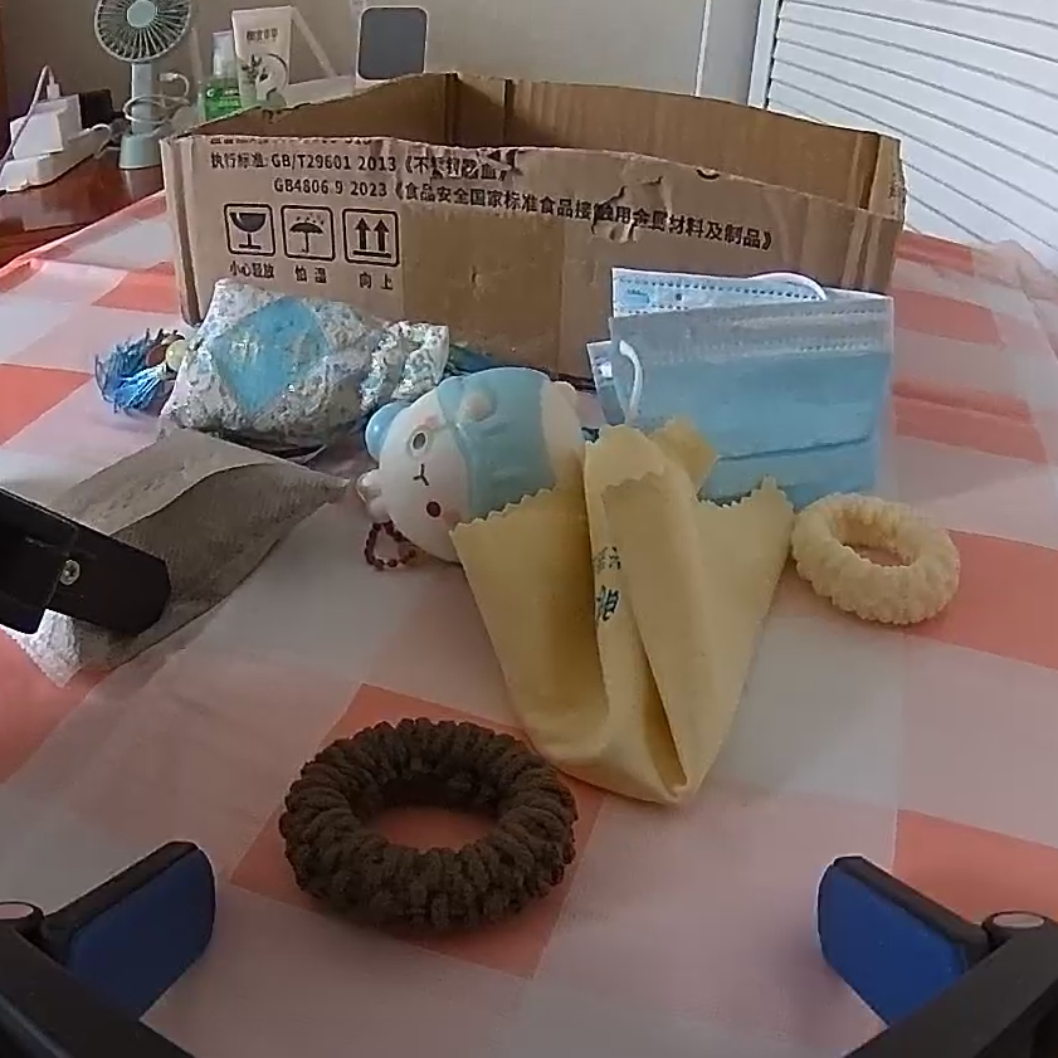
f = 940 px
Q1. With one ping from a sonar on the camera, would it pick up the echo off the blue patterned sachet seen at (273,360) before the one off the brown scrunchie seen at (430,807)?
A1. no

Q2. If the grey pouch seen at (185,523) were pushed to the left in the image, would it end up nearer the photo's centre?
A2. no

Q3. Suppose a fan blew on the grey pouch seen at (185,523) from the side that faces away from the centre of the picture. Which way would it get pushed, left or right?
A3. right

